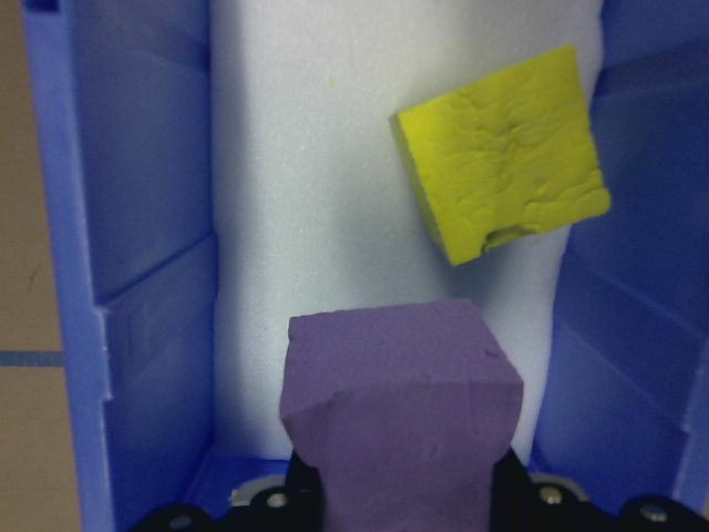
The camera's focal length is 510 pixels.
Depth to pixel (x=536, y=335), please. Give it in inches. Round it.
10 inches.

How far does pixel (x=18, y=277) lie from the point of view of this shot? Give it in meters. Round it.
0.28 meters.

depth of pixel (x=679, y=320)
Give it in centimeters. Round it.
16 centimeters.

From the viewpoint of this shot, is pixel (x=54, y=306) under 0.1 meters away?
No.

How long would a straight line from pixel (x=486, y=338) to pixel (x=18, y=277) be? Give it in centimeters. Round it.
27 centimeters.

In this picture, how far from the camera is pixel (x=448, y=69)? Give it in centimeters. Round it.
22 centimeters.

